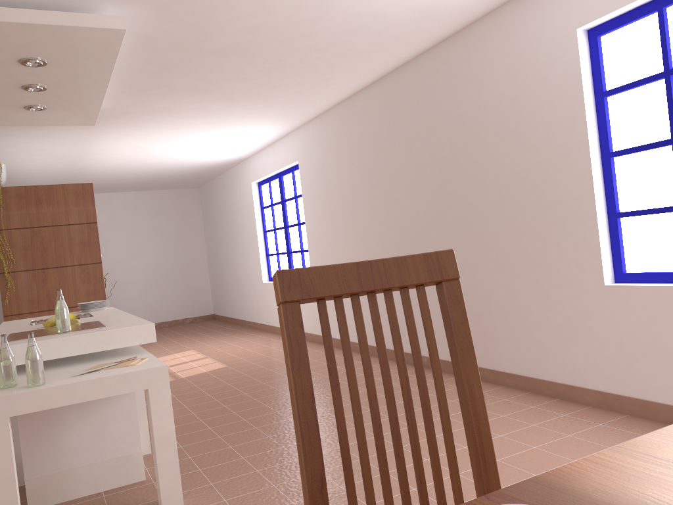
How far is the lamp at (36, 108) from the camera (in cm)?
429.1
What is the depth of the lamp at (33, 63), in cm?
339.3
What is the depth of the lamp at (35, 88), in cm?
384.5
